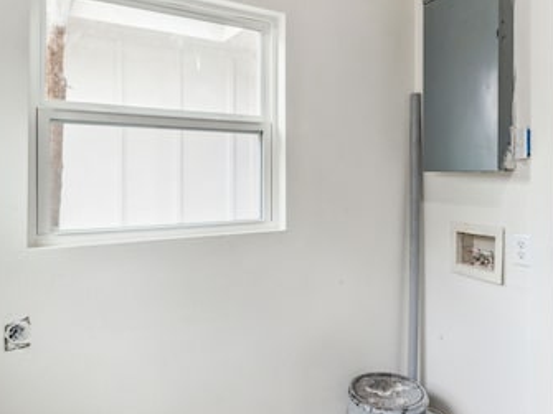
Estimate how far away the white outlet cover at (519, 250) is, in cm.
179.7
